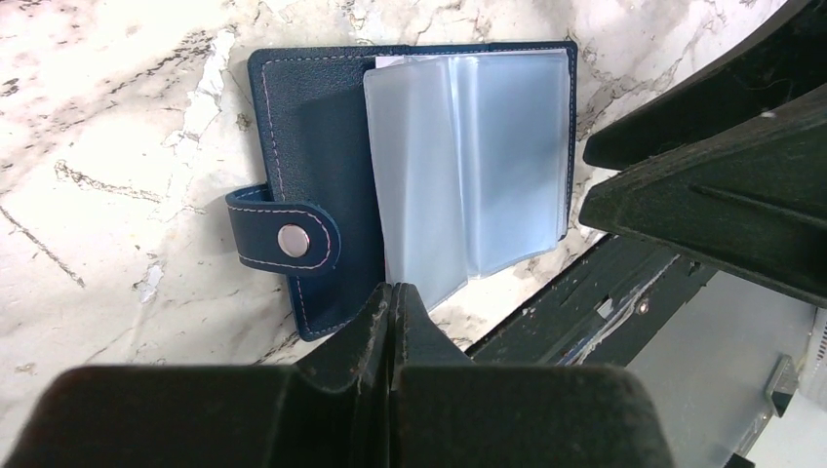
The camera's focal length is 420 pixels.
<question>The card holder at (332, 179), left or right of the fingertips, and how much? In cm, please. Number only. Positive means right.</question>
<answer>-2</answer>
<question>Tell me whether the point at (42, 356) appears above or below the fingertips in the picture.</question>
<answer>below</answer>
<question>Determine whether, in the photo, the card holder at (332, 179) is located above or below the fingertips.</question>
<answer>above</answer>
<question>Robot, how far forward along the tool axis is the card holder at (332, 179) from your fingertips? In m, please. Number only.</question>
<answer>0.03</answer>
